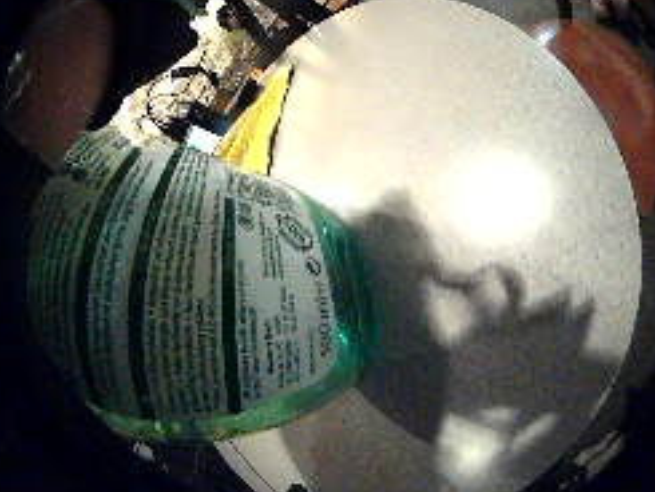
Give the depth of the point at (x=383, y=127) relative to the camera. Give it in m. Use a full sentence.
Along the camera's viewing axis, the point at (x=383, y=127) is 0.09 metres out.
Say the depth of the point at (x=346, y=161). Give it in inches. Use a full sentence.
The distance between the lens and the point at (x=346, y=161) is 4 inches.
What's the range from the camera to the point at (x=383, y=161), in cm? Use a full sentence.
The point at (x=383, y=161) is at a depth of 9 centimetres.
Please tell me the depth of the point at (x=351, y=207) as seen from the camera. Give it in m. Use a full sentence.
Looking through the camera, the point at (x=351, y=207) is about 0.10 metres away.
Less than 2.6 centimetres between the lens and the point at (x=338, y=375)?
nope
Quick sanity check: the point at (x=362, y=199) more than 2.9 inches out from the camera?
yep
